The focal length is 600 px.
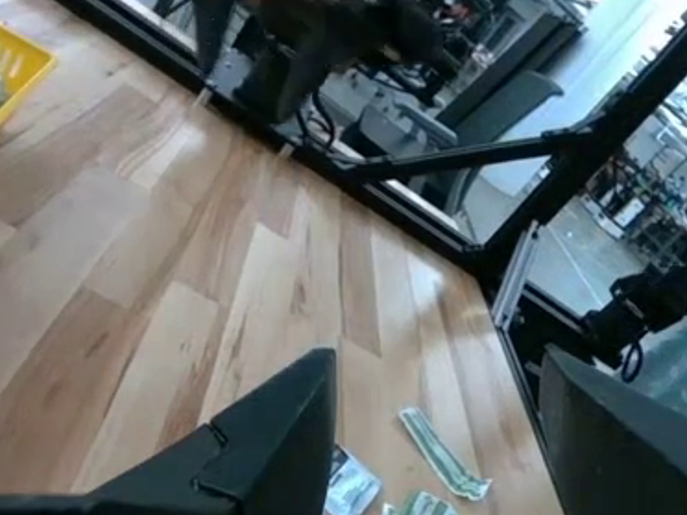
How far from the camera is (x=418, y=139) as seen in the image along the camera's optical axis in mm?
2103

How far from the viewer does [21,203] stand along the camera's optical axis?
1.249ft

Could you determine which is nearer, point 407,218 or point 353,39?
point 353,39

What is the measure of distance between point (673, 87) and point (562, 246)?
3594 millimetres

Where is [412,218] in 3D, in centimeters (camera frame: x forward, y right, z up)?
(77.6, 9.1, 5.0)

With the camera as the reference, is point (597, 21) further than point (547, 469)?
Yes

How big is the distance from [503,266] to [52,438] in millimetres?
626

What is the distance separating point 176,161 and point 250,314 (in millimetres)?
189

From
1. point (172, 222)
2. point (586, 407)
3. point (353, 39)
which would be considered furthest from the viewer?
point (172, 222)

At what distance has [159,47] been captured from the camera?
0.700 m

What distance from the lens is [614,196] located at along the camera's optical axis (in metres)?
4.022

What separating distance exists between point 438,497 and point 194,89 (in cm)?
52.7

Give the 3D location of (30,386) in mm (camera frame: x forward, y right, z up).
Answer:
(285, -144, -60)

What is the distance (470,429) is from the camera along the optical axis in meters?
0.491

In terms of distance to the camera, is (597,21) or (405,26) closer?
(405,26)

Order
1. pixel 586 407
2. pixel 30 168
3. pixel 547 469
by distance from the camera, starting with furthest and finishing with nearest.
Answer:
1. pixel 547 469
2. pixel 30 168
3. pixel 586 407

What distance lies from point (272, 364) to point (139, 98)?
1.114ft

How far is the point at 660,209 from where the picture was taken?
3.856 metres

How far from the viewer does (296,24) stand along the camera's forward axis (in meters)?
0.366

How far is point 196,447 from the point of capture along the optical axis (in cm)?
7.0

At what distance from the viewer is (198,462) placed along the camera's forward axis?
0.066 metres

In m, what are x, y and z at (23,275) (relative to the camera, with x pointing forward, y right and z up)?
(0.335, -0.172, -0.010)

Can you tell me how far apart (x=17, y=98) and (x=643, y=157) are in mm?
4266
